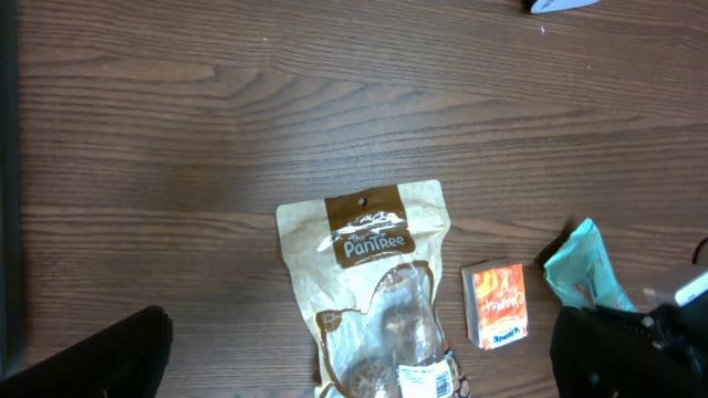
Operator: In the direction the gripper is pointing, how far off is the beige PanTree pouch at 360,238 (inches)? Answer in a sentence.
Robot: Depth-wise, along the approach, the beige PanTree pouch at 360,238 lies in front of the fingers by 7.5 in.
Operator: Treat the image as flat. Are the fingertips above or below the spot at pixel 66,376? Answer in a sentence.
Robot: In the image, the fingertips are above the spot at pixel 66,376.
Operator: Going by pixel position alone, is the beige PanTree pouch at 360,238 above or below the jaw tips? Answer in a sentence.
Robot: In the photo, the beige PanTree pouch at 360,238 is above the jaw tips.
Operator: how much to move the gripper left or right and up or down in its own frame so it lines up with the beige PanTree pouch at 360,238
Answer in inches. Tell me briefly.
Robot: Shift 0.2 in right and 3.6 in down.
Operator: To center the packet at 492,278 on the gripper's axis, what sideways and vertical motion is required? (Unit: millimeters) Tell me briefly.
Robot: Go 127 mm right and 139 mm down.
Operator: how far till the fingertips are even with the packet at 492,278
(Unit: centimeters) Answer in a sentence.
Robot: To be level with the packet at 492,278, the gripper must still advance 19.6 cm.
